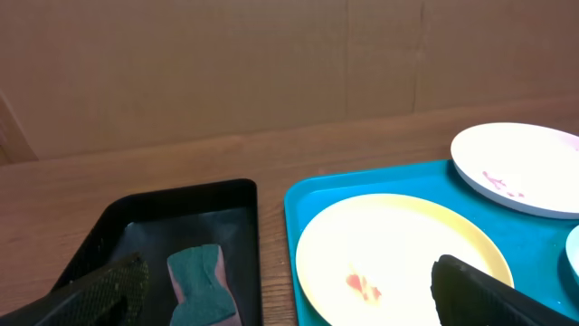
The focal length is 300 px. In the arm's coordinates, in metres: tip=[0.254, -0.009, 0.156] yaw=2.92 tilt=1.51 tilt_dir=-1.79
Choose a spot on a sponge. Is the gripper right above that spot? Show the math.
Sponge: pixel (205, 308)
Going straight down, the gripper lands: below the image
Gap right in the image ≈ -0.080 m
Gap up in the image ≈ 0.083 m
Image right, in the arm's axes = (cos(yaw), sin(yaw)) = (cos(2.92), sin(2.92)) = (-0.976, 0.220)
Image up, in the arm's axes = (-sin(yaw), cos(yaw)) = (-0.220, -0.976)
Move = gap right × image right + gap up × image up = -0.080 × (-0.976, 0.220) + 0.083 × (-0.220, -0.976) = (0.060, -0.099) m
New position = tip + move = (0.254, -0.009) + (0.060, -0.099) = (0.314, -0.108) m
Distance to move = √(0.060² + (-0.099)²) = 0.116 m
Lined up (within 0.02 m)? 0.116 ≥ 0.02, so no
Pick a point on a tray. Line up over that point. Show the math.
Tray: pixel (527, 235)
Going straight down, the gripper lands: below the image
Gap right in the image ≈ 0.236 m
Gap up in the image ≈ 0.160 m
Image right, in the arm's axes = (cos(yaw), sin(yaw)) = (cos(2.92), sin(2.92)) = (-0.976, 0.220)
Image up, in the arm's axes = (-sin(yaw), cos(yaw)) = (-0.220, -0.976)
Move = gap right × image right + gap up × image up = 0.236 × (-0.976, 0.220) + 0.160 × (-0.220, -0.976) = (-0.266, -0.104) m
New position = tip + move = (0.254, -0.009) + (-0.266, -0.104) = (-0.012, -0.113) m
Distance to move = √((-0.266)² + (-0.104)²) = 0.286 m
Already lined up (within 0.02 m)? 0.286 ≥ 0.02, so no
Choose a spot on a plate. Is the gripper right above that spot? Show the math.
Plate: pixel (374, 240)
Going straight down, the gripper lands: below the image
Gap right in the image ≈ 0.079 m
Gap up in the image ≈ 0.168 m
Image right, in the arm's axes = (cos(yaw), sin(yaw)) = (cos(2.92), sin(2.92)) = (-0.976, 0.220)
Image up, in the arm's axes = (-sin(yaw), cos(yaw)) = (-0.220, -0.976)
Move = gap right × image right + gap up × image up = 0.079 × (-0.976, 0.220) + 0.168 × (-0.220, -0.976) = (-0.114, -0.147) m
New position = tip + move = (0.254, -0.009) + (-0.114, -0.147) = (0.140, -0.156) m
Distance to move = √((-0.114)² + (-0.147)²) = 0.186 m
Lined up (within 0.02 m)? 0.186 ≥ 0.02, so no
